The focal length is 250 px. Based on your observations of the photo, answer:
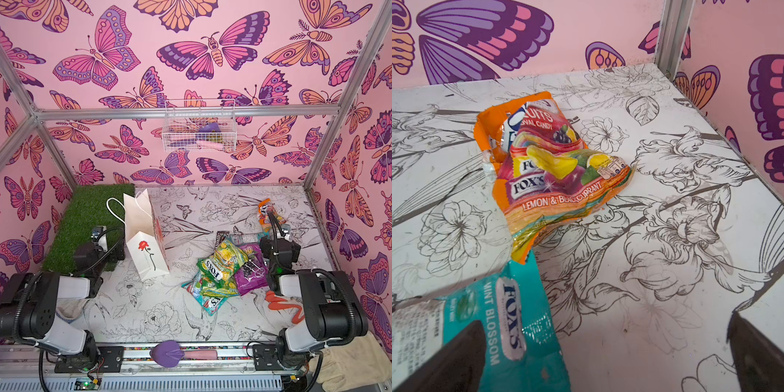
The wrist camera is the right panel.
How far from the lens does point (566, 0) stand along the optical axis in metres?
0.363

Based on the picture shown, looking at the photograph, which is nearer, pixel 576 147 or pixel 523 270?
pixel 523 270

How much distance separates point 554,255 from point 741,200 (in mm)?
185

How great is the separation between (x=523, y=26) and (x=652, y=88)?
20.9cm

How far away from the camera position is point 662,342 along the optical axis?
160 mm

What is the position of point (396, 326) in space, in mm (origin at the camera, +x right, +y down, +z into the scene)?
(-99, 64, 139)

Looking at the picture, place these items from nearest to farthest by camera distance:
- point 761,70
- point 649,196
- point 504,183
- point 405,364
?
point 405,364
point 504,183
point 649,196
point 761,70

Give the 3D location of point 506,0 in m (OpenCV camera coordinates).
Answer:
(-0.110, -0.250, 0.348)

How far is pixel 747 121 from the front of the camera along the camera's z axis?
0.322 metres

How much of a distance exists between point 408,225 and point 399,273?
1.63 inches

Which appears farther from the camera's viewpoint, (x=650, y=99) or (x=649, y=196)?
(x=650, y=99)

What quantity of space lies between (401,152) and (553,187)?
7.83 inches

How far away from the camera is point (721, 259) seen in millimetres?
195

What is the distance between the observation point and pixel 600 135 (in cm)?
29.4

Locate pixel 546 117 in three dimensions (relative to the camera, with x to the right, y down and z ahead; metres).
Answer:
(-0.036, -0.066, 0.226)

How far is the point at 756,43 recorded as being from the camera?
0.286m

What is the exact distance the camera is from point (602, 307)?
174mm

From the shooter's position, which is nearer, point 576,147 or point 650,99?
point 576,147

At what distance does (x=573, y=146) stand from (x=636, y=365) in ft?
0.588

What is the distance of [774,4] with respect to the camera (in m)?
0.257

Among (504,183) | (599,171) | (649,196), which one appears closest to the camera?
(504,183)

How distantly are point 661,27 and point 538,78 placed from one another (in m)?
0.231

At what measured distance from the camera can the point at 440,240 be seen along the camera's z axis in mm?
209
